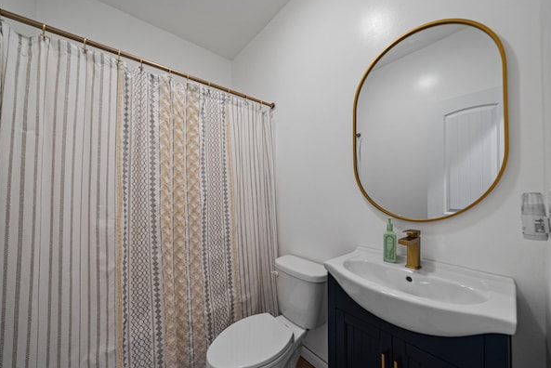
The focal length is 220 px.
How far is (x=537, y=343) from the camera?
73 cm

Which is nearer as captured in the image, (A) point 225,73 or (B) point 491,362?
(B) point 491,362

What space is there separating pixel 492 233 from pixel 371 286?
0.52 metres

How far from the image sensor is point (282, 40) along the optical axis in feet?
5.67

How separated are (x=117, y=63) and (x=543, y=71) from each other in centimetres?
177

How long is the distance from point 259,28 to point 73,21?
4.25ft

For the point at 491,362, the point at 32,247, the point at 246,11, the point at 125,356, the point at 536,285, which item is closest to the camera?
the point at 491,362

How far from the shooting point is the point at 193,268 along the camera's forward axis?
1.39 metres

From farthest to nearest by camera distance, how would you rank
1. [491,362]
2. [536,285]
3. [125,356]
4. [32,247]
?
[125,356], [32,247], [536,285], [491,362]

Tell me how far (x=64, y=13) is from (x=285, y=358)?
2487mm

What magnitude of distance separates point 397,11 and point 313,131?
0.72 meters

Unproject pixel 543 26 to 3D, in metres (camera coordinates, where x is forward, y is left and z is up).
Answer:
(0.65, -0.79, 0.46)

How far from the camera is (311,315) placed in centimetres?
127

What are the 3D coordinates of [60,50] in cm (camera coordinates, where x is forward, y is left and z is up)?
(105, 99, 61)

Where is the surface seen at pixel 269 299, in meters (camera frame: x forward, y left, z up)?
(1.72, 0.04, -0.90)

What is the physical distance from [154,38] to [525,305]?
270 cm

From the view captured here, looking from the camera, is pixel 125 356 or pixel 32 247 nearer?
pixel 32 247

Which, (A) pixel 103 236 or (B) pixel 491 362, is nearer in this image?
(B) pixel 491 362

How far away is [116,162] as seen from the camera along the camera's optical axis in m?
1.18

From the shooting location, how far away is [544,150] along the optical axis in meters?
0.71

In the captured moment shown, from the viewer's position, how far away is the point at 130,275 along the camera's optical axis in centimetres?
119

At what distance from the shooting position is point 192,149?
143 centimetres

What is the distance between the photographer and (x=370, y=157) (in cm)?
119
